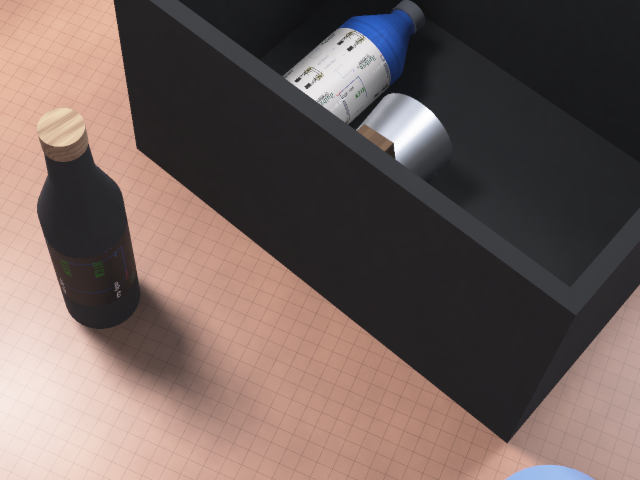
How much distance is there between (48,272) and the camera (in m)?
0.940

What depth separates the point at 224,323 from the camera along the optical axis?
0.925 metres

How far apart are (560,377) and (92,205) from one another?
1.254ft

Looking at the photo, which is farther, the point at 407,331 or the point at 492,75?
the point at 492,75

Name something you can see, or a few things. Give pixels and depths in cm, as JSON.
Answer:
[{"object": "bottle", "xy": [85, 226], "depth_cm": 79.1}]

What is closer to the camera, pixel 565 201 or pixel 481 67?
pixel 565 201

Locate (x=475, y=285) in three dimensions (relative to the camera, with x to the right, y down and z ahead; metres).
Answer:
(0.101, 0.030, 0.755)

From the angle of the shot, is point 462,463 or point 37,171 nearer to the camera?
point 462,463

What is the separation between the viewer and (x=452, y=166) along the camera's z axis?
1.007 m

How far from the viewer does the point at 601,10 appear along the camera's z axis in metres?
0.928

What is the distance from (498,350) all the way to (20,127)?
472 millimetres

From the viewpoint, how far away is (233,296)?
93.7 centimetres

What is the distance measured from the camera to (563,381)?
0.914 meters

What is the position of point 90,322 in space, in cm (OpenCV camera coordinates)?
(-18.0, 6.5, 90.8)

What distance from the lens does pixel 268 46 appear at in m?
1.053

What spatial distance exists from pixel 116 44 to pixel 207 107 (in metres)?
0.246

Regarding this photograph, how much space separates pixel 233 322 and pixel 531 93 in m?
0.351

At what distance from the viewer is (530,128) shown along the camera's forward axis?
1.032 meters
